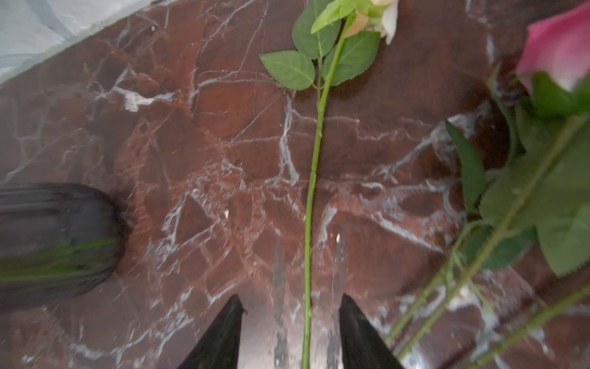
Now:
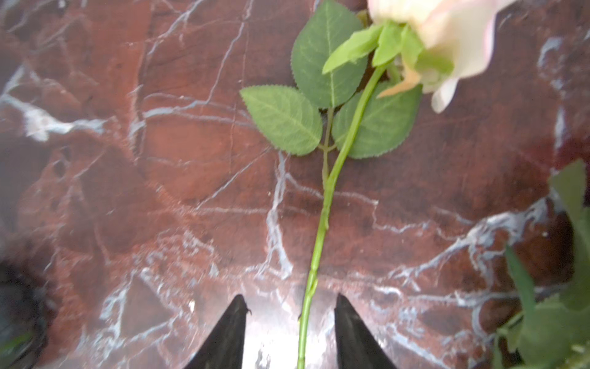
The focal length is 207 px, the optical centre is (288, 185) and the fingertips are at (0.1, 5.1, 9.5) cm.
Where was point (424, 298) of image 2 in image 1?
[402, 188]
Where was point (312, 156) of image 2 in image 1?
[309, 95]
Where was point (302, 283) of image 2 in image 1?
[306, 187]
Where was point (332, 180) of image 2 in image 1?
[322, 104]
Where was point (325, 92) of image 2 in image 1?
[315, 48]
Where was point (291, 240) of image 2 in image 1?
[297, 156]
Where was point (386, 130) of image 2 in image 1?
[355, 61]
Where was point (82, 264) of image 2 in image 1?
[152, 192]
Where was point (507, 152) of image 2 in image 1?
[452, 71]
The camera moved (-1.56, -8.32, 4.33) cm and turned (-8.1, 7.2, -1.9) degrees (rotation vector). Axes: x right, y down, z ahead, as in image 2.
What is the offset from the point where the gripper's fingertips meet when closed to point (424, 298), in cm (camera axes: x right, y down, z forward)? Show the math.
In image 1: (402, 188)
Lens distortion: small
Corrected for the turn = (402, 188) rotated by (8.1, -7.2, 1.9) degrees = (371, 162)
Shift in y = 162 - 298 = -136 px
Pixels from centre = 162 - 185 = -23 px
Depth = (focal length × move down - pixels from centre × move ahead) / shift = (207 × (-8.32) - (-23) × 4.33) / (-136) = (-1722.24 - (-99.59)) / (-136) = -1622.65 / (-136) = 11.9 cm
Right of the camera ≈ 7.9 cm
Down from the camera ≈ 6.1 cm
Offset = (right, down, depth) - fingertips = (7.9, 6.1, 11.9) - (0.1, 5.1, 9.5) = (7.8, 1.0, 2.4) cm
Would the fingertips close on that exact spot? no
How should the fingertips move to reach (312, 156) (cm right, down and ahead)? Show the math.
In image 1: (309, 95)
Lens distortion: small
Corrected for the turn = (309, 95) rotated by (8.1, -7.2, 1.9) degrees = (287, 59)
Shift in y = 59 - 156 = -97 px
Pixels from centre = 59 - 185 = -126 px
Depth = (focal length × move down - pixels from centre × move ahead) / shift = (207 × (-8.32) - (-126) × 4.33) / (-97) = (-1722.24 - (-545.58)) / (-97) = -1176.66 / (-97) = 12.1 cm
Right of the camera = (x - centre x) × depth / focal length = (312 - 288) × 12.1 / 207 = 1.4 cm
Down from the camera = (y - centre y) × depth / focal length = (156 - 185) × 12.1 / 207 = -1.7 cm
Offset = (right, down, depth) - fingertips = (1.4, -1.7, 12.1) - (0.1, 5.1, 9.5) = (1.3, -6.8, 2.6) cm
Would the fingertips close on that exact spot? no
